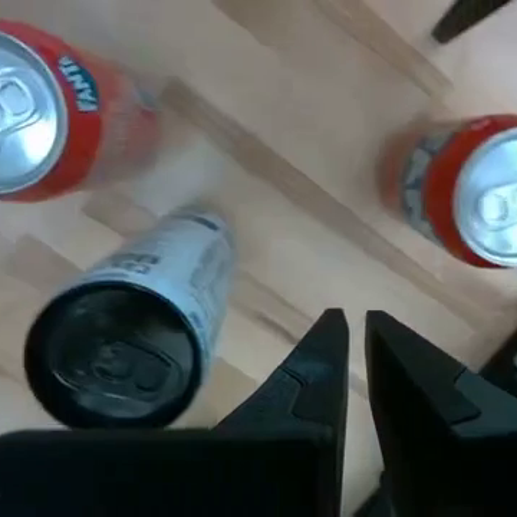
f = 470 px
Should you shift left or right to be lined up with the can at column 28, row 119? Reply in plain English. Relative to my fingers, the can at column 28, row 119 is on my left.
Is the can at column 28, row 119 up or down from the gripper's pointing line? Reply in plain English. In the gripper's frame, the vertical direction toward the can at column 28, row 119 is up.
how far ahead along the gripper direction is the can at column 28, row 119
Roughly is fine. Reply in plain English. The forward offset of the can at column 28, row 119 from the gripper's fingertips along the gripper's pointing direction is 0.07m.
